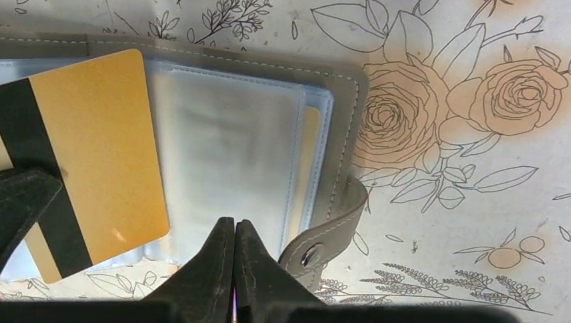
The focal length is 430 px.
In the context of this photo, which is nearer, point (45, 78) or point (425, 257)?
point (45, 78)

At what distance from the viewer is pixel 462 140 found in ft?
0.523

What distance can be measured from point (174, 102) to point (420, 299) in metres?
0.135

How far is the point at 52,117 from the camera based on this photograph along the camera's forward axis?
129mm

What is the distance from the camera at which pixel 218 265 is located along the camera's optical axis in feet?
0.325

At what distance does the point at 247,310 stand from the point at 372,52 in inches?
4.07

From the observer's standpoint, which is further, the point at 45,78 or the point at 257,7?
the point at 257,7

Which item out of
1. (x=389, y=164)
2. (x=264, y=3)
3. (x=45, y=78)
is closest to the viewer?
(x=45, y=78)

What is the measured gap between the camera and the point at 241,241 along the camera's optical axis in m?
0.120

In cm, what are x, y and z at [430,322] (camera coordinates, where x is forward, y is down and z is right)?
(3.4, 1.3, 1.1)

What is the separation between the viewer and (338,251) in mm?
157

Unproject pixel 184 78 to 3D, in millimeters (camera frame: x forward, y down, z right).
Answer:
(147, -29, -35)

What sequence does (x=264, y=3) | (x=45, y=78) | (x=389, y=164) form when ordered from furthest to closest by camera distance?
(x=389, y=164)
(x=264, y=3)
(x=45, y=78)

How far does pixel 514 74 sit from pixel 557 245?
0.072 metres

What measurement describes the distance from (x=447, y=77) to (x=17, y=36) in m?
0.151

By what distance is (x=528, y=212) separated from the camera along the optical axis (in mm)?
170

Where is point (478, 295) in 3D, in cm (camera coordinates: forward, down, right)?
(19.1, 5.7, 8.1)

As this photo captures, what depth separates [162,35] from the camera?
0.154 metres

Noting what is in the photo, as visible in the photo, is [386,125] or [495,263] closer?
[386,125]

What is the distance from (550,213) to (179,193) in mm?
139

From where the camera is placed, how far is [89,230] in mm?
154

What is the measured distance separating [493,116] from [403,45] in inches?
1.56

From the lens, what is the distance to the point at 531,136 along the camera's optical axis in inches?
6.14
